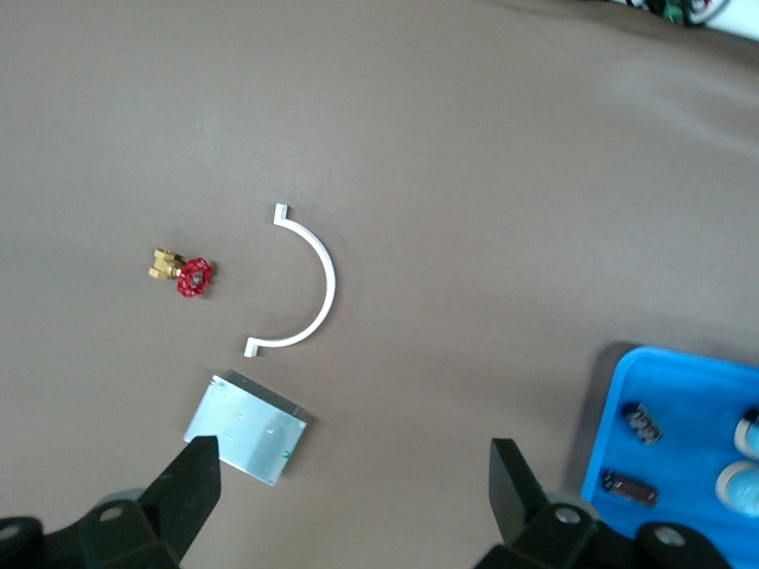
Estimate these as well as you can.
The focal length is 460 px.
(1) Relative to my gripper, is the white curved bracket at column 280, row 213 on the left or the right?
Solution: Left
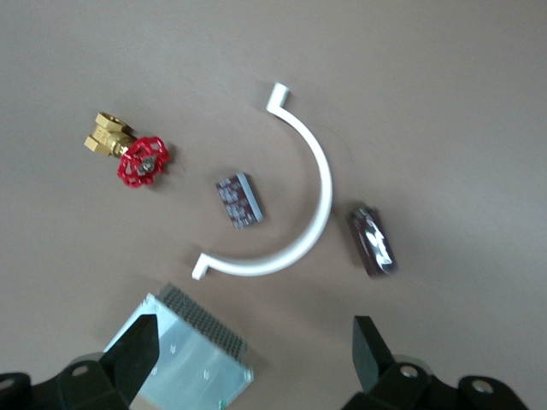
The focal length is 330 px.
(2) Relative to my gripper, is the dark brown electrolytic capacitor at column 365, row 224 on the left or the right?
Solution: Right
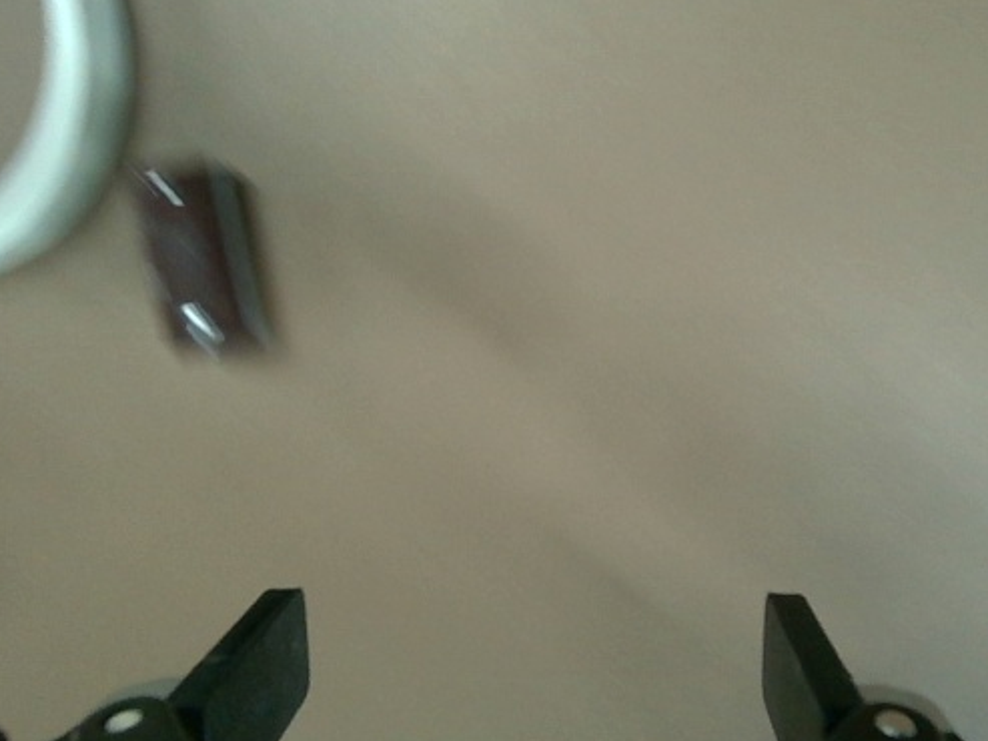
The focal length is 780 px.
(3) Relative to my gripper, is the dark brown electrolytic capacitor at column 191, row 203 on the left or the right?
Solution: Left
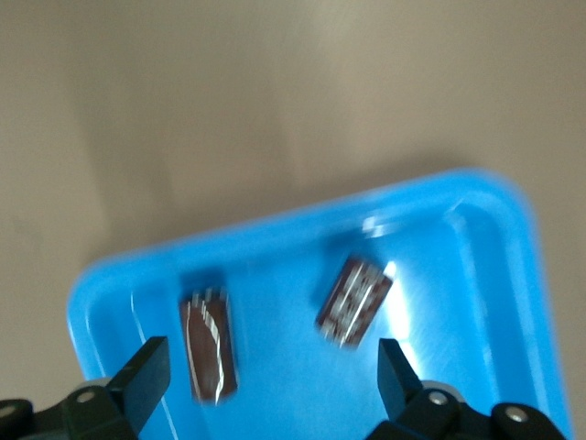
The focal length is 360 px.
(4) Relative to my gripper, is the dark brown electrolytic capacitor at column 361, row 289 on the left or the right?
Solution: Right
